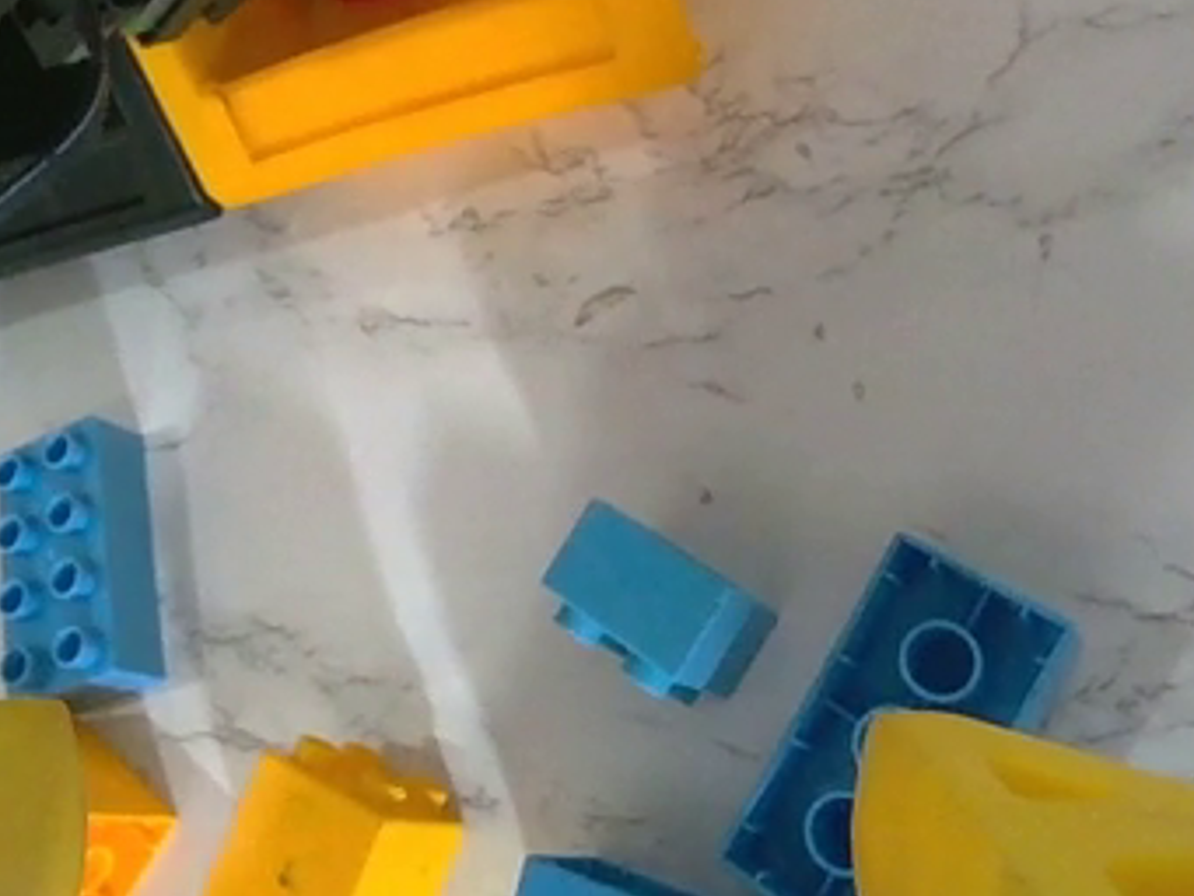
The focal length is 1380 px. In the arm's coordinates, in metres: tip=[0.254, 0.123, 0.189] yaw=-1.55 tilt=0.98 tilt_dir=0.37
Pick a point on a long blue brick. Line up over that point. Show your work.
Long blue brick: at (940, 638)
Going straight down, the gripper lands at: (948, 878)
Offset right in the image ~ 0.007 m
Offset up in the image ~ 0.036 m
Image right, in the arm's axes = (cos(yaw), sin(yaw)) = (cos(-1.55), sin(-1.55)) = (0.021, -1.000)
Image up, in the arm's axes = (-sin(yaw), cos(yaw)) = (1.000, 0.021)
Move = offset right * image right + offset up * image up = 0.007 * (0.021, -1.000) + 0.036 * (1.000, 0.021) = (0.036, -0.006) m
Goal = tip + move = (0.254, 0.123) + (0.036, -0.006) = (0.290, 0.117) m
Length of the move = sqrt(0.036**2 + (-0.006)**2) = 0.036 m
Lined up already (within 0.02 m)? 0.036 >= 0.02, so no
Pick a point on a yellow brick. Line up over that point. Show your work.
Yellow brick: at (334, 866)
Going straight down, the gripper lands at: (948, 878)
Offset right in the image ~ -0.102 m
Offset up in the image ~ 0.002 m
Image right, in the arm's axes = (cos(yaw), sin(yaw)) = (cos(-1.55), sin(-1.55)) = (0.021, -1.000)
Image up, in the arm's axes = (-sin(yaw), cos(yaw)) = (1.000, 0.021)
Move = offset right * image right + offset up * image up = -0.102 * (0.021, -1.000) + 0.002 * (1.000, 0.021) = (0.000, 0.102) m
Goal = tip + move = (0.254, 0.123) + (0.000, 0.102) = (0.254, 0.225) m
Length of the move = sqrt(0.000**2 + 0.102**2) = 0.102 m
Lined up already (within 0.02 m)? 0.102 >= 0.02, so no
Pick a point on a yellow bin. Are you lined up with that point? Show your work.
Yellow bin: at (558, 12)
Going straight down, the gripper lands at: (948, 878)
Offset right in the image ~ -0.046 m
Offset up in the image ~ 0.163 m
Image right, in the arm's axes = (cos(yaw), sin(yaw)) = (cos(-1.55), sin(-1.55)) = (0.021, -1.000)
Image up, in the arm's axes = (-sin(yaw), cos(yaw)) = (1.000, 0.021)
Move = offset right * image right + offset up * image up = -0.046 * (0.021, -1.000) + 0.163 * (1.000, 0.021) = (0.162, 0.049) m
Goal = tip + move = (0.254, 0.123) + (0.162, 0.049) = (0.416, 0.172) m
Length of the move = sqrt(0.162**2 + 0.049**2) = 0.169 m
Lined up (within 0.02 m)? 0.169 >= 0.02, so no
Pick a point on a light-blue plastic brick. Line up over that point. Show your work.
Light-blue plastic brick: at (646, 603)
Going straight down, the gripper lands at: (948, 878)
Offset right in the image ~ -0.040 m
Offset up in the image ~ 0.044 m
Image right, in the arm's axes = (cos(yaw), sin(yaw)) = (cos(-1.55), sin(-1.55)) = (0.021, -1.000)
Image up, in the arm's axes = (-sin(yaw), cos(yaw)) = (1.000, 0.021)
Move = offset right * image right + offset up * image up = -0.040 * (0.021, -1.000) + 0.044 * (1.000, 0.021) = (0.043, 0.041) m
Goal = tip + move = (0.254, 0.123) + (0.043, 0.041) = (0.297, 0.164) m
Length of the move = sqrt(0.043**2 + 0.041**2) = 0.059 m
Lined up already (within 0.02 m)? 0.059 >= 0.02, so no
